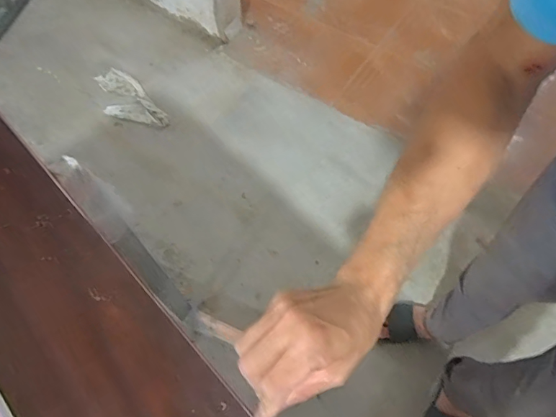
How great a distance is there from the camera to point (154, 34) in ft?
6.10

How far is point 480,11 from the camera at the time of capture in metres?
1.76

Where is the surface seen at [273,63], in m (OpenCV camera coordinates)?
(-0.020, -0.622, 1.758)

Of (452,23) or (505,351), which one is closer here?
(505,351)

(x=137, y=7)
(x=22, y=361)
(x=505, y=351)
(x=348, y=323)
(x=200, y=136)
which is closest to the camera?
(x=348, y=323)

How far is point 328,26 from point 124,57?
923 millimetres

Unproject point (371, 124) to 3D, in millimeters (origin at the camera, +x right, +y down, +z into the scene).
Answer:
(348, -313, 1531)

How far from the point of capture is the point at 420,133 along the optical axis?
0.37 m

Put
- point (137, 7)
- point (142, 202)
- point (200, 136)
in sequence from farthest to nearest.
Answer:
point (137, 7) > point (200, 136) > point (142, 202)

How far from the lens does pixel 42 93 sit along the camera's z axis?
1.72 m

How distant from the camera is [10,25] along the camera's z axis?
1.86 metres

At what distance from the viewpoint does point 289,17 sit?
1.88 meters

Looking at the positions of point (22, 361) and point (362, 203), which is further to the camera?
point (362, 203)

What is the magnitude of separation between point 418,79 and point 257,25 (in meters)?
0.75

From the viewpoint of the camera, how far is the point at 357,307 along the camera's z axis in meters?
0.34

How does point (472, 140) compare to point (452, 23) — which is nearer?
point (472, 140)

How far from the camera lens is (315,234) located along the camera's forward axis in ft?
4.30

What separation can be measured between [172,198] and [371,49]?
1074mm

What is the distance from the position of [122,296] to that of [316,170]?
1050mm

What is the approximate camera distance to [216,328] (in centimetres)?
114.4

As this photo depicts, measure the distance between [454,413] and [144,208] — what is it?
1074 mm

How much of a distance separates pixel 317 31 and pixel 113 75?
914 mm

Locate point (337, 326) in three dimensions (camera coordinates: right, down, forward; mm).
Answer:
(47, 92, 322)
